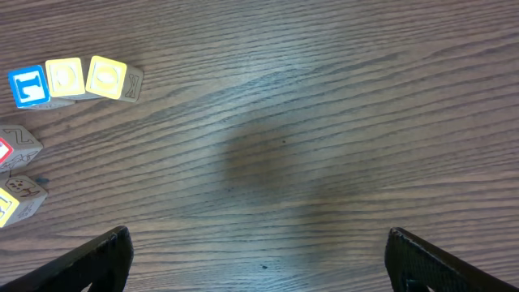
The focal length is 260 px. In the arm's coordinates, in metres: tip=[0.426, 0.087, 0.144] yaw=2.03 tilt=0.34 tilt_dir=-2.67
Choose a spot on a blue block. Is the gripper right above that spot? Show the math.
Blue block: at (27, 81)
Going straight down, the gripper lands at: (258, 167)
Gap right in the picture ≈ -0.189 m
Gap up in the picture ≈ 0.076 m
Picture right, in the arm's axes = (cos(yaw), sin(yaw)) = (cos(2.03), sin(2.03)) = (-0.443, 0.896)
Picture up, in the arm's axes = (-sin(yaw), cos(yaw)) = (-0.896, -0.443)
Move = gap right × picture right + gap up × picture up = -0.189 × (-0.443, 0.896) + 0.076 × (-0.896, -0.443) = (0.016, -0.203) m
Target = tip + move = (0.426, 0.087) + (0.016, -0.203) = (0.442, -0.116) m
Distance to move = √(0.016² + (-0.203)²) = 0.204 m
Lined up (within 0.02 m)? 0.204 ≥ 0.02, so no
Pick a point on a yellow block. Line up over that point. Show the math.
Yellow block: at (107, 71)
Going straight down, the gripper lands at: (258, 167)
Gap right in the picture ≈ -0.121 m
Gap up in the picture ≈ 0.082 m
Picture right, in the arm's axes = (cos(yaw), sin(yaw)) = (cos(2.03), sin(2.03)) = (-0.443, 0.896)
Picture up, in the arm's axes = (-sin(yaw), cos(yaw)) = (-0.896, -0.443)
Move = gap right × picture right + gap up × picture up = -0.121 × (-0.443, 0.896) + 0.082 × (-0.896, -0.443) = (-0.020, -0.145) m
Target = tip + move = (0.426, 0.087) + (-0.020, -0.145) = (0.406, -0.058) m
Distance to move = √((-0.020)² + (-0.145)²) = 0.146 m
Lined up before the move (within 0.02 m)? 0.146 ≥ 0.02, so no
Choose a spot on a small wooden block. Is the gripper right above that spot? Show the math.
Small wooden block: at (22, 195)
Going straight down, the gripper lands at: (258, 167)
Gap right in the picture ≈ -0.208 m
Gap up in the picture ≈ -0.022 m
Picture right, in the arm's axes = (cos(yaw), sin(yaw)) = (cos(2.03), sin(2.03)) = (-0.443, 0.896)
Picture up, in the arm's axes = (-sin(yaw), cos(yaw)) = (-0.896, -0.443)
Move = gap right × picture right + gap up × picture up = -0.208 × (-0.443, 0.896) + (-0.022) × (-0.896, -0.443) = (0.112, -0.177) m
Target = tip + move = (0.426, 0.087) + (0.112, -0.177) = (0.538, -0.090) m
Distance to move = √(0.112² + (-0.177)²) = 0.209 m
Lined up (within 0.02 m)? 0.209 ≥ 0.02, so no
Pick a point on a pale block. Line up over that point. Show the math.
Pale block: at (20, 146)
Going straight down, the gripper lands at: (258, 167)
Gap right in the picture ≈ -0.208 m
Gap up in the picture ≈ 0.021 m
Picture right, in the arm's axes = (cos(yaw), sin(yaw)) = (cos(2.03), sin(2.03)) = (-0.443, 0.896)
Picture up, in the arm's axes = (-sin(yaw), cos(yaw)) = (-0.896, -0.443)
Move = gap right × picture right + gap up × picture up = -0.208 × (-0.443, 0.896) + 0.021 × (-0.896, -0.443) = (0.073, -0.196) m
Target = tip + move = (0.426, 0.087) + (0.073, -0.196) = (0.499, -0.109) m
Distance to move = √(0.073² + (-0.196)²) = 0.209 m
Lined up before the move (within 0.02 m)? 0.209 ≥ 0.02, so no
